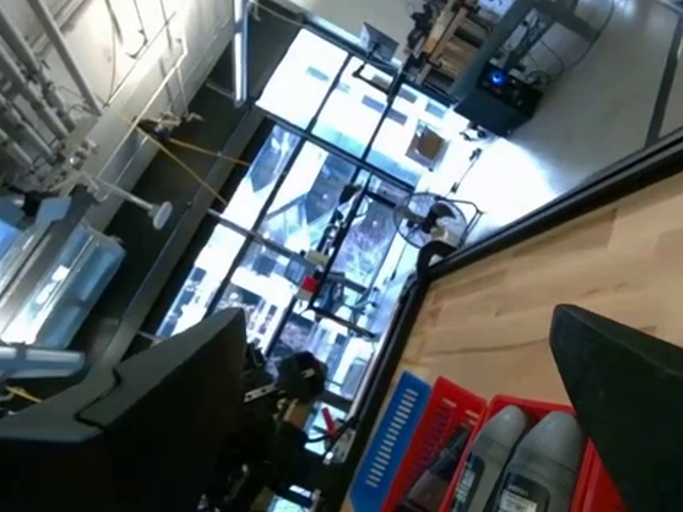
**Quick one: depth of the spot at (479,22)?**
approximately 3.329 meters

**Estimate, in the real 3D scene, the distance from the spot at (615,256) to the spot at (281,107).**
approximately 4.079 meters

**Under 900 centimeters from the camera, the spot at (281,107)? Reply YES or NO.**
YES

